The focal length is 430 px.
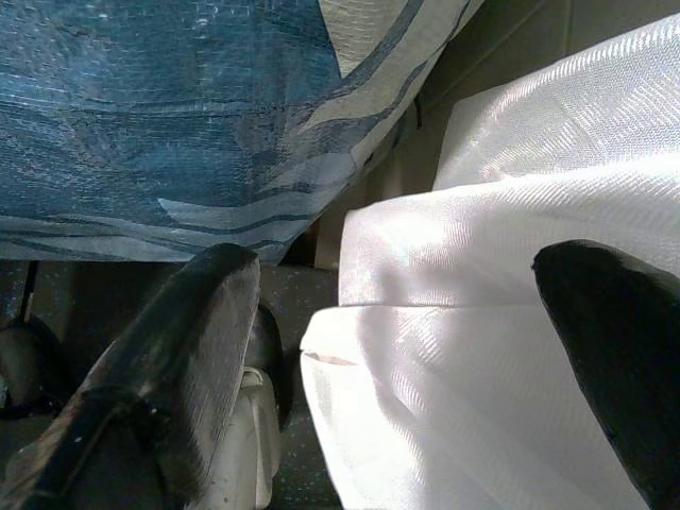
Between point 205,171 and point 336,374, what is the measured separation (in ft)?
0.539

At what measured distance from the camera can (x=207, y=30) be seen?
0.379 feet

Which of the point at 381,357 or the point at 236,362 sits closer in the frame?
the point at 236,362

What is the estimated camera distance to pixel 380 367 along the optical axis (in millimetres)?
247

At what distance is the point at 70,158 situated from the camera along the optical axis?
16.8 cm

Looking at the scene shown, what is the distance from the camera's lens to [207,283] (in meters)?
0.076

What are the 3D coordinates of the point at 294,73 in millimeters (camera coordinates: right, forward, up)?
(-15, 139, 57)

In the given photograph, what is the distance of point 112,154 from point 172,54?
0.208 feet

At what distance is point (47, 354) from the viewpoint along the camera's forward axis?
1.975ft

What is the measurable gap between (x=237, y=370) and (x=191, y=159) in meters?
0.116

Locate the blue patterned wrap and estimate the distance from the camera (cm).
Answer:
[160,106], 13.8 cm

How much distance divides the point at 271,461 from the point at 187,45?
0.293 m

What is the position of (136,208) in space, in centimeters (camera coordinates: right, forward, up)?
(-10.5, 22.1, 2.1)

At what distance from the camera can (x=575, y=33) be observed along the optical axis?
8.02 inches

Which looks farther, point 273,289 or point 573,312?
point 273,289

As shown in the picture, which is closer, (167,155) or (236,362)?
(236,362)

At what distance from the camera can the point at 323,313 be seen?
1.034ft

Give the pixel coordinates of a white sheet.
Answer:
(478, 320)

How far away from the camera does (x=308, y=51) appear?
0.428 ft
